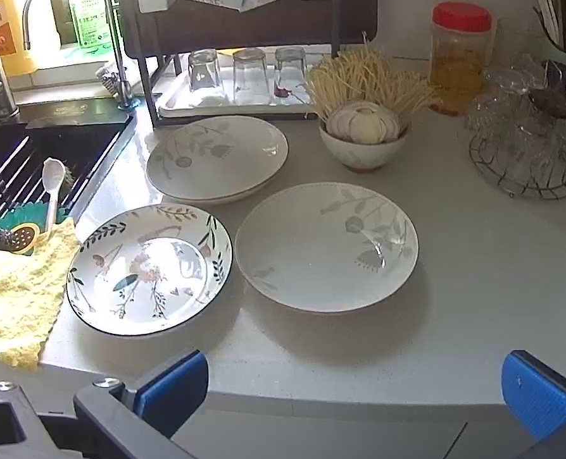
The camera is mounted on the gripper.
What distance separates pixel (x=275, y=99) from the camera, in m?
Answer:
0.740 m
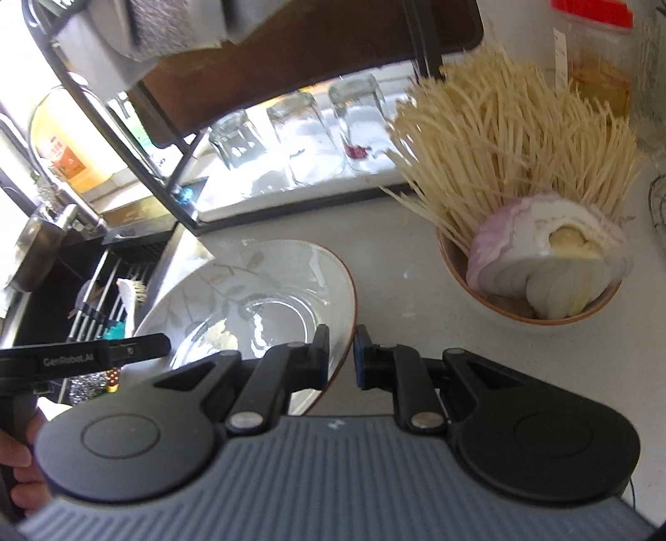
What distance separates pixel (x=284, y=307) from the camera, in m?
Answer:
0.201 m
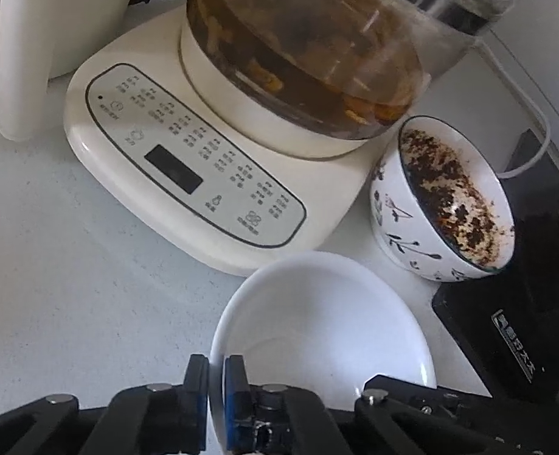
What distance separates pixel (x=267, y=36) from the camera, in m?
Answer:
0.219 m
